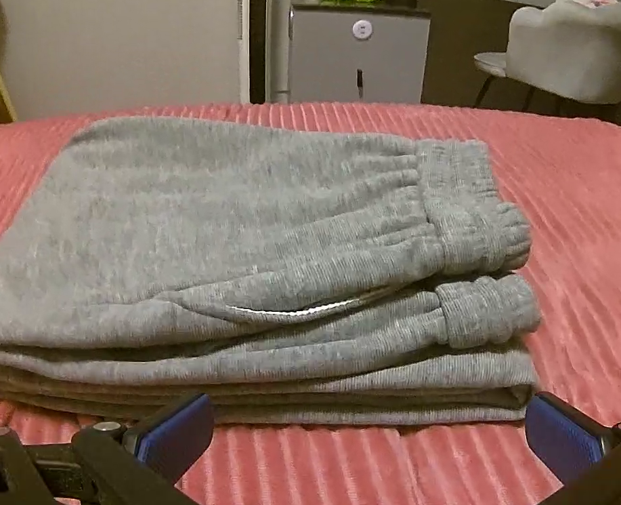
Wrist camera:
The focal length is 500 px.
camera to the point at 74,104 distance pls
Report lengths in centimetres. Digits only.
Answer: 173.2
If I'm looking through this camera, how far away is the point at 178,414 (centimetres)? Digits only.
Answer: 11.0
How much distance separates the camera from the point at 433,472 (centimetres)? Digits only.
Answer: 20.6
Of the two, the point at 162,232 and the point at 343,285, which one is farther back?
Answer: point at 162,232
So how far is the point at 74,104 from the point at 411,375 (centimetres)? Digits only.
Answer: 189.3
